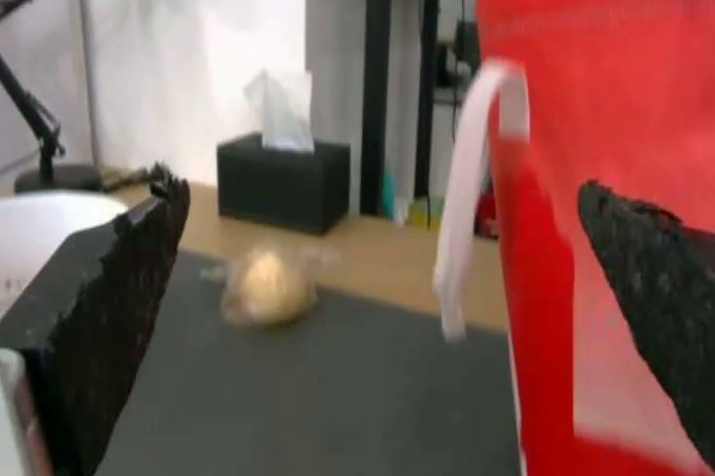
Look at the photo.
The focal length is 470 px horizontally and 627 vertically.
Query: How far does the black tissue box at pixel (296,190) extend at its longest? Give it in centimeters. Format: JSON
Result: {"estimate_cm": 22.8}
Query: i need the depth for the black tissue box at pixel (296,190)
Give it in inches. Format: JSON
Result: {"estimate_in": 30.1}
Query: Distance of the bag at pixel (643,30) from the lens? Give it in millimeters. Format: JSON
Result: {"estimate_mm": 164}
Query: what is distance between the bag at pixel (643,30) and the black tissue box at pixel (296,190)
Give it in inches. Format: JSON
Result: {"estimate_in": 24.8}
